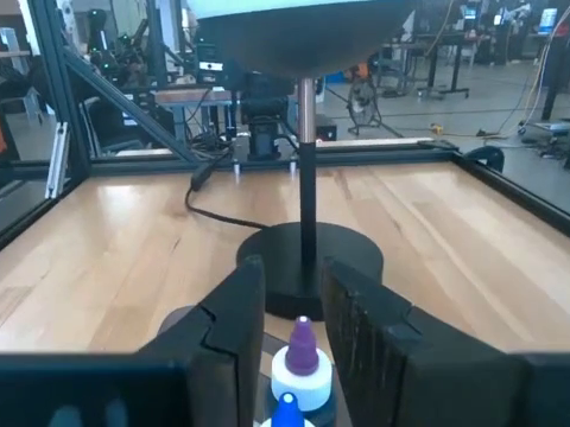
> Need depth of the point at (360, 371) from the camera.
It's about 3.2 inches away.
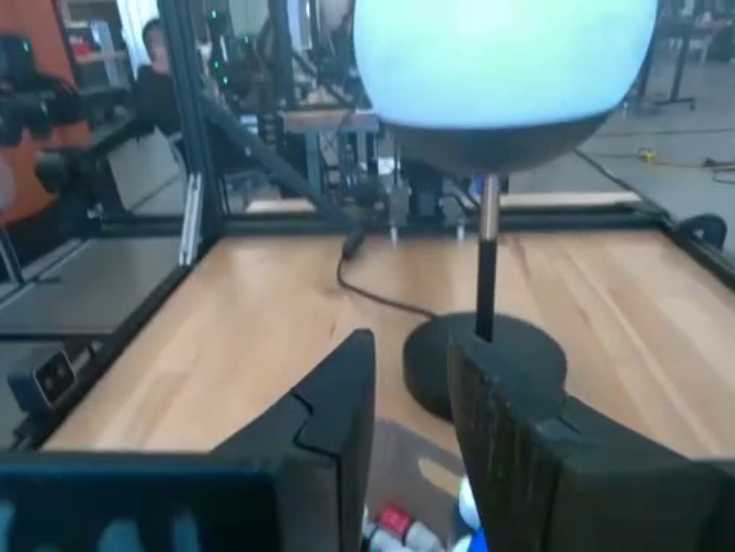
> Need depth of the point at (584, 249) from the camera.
It's about 28.8 inches away.
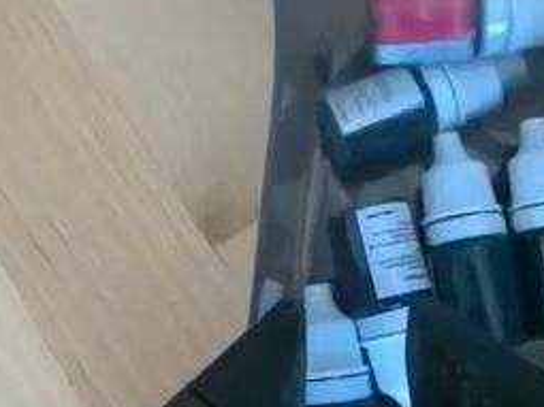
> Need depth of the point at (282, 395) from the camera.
It's about 3.0 inches away.
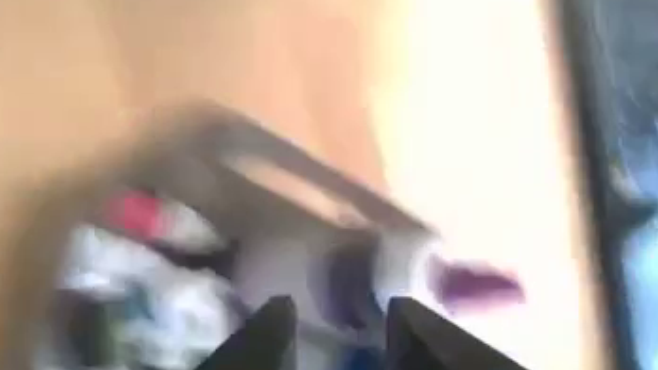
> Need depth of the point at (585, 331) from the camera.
It's about 20.9 inches away.
